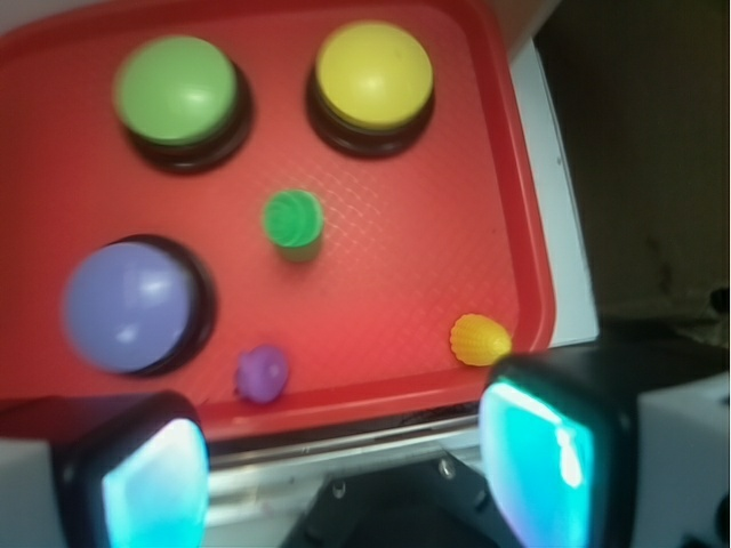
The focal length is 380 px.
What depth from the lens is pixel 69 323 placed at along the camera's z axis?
19.4 cm

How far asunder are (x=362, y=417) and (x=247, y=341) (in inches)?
3.25

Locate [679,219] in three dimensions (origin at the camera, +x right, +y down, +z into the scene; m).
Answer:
(0.219, -0.039, 0.230)

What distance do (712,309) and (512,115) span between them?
191mm

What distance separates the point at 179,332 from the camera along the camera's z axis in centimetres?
20.3

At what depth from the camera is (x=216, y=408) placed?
0.724 ft

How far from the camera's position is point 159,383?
0.223 m

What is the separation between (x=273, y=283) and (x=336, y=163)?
8.9 cm

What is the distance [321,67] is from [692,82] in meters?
0.228

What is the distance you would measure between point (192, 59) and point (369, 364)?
213mm

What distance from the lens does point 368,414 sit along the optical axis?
0.216 metres

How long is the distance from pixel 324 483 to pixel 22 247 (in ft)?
0.791

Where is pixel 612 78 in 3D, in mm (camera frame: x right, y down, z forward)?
(190, -144, 251)

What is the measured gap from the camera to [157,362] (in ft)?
0.660

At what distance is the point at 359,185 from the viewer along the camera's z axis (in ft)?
0.813

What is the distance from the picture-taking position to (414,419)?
0.221 m

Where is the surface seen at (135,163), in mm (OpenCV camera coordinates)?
(-139, -76, 241)

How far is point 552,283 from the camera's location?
230mm
